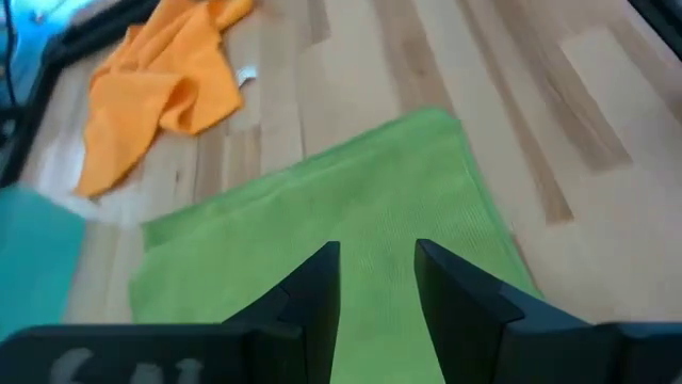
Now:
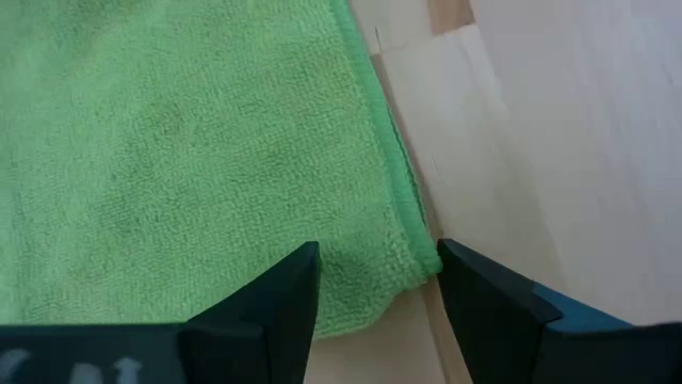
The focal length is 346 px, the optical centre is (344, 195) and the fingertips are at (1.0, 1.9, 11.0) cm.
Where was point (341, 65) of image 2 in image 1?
[494, 242]
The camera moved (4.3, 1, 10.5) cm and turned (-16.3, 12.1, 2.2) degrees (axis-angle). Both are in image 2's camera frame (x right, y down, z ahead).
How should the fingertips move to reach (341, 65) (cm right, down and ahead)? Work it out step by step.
Same point in image 1: (494, 242)
Lens distortion: small
With the camera's turn undone = (494, 242) rotated by (16.3, -12.1, -2.2) degrees = (413, 139)
Shift in y = 139 - 65 = 74 px
Pixels from centre = 139 - 195 = -56 px
Depth = (focal length * move down - pixels from centre * move ahead) / shift = (346 * 1 - (-56) * 10.5) / 74 = (346 - (-588)) / 74 = 934 / 74 = 12.6 cm
Right of the camera = (x - centre x) * depth / focal length = (341 - 344) * 12.6 / 346 = -0.1 cm
Down from the camera = (y - centre y) * depth / focal length = (65 - 195) * 12.6 / 346 = -4.7 cm
From the fingertips = (right, down, depth) - fingertips = (-0.1, -4.7, 12.6) - (1.0, 1.9, 11.0) = (-1.1, -6.6, 1.6) cm
Between the fingers? no
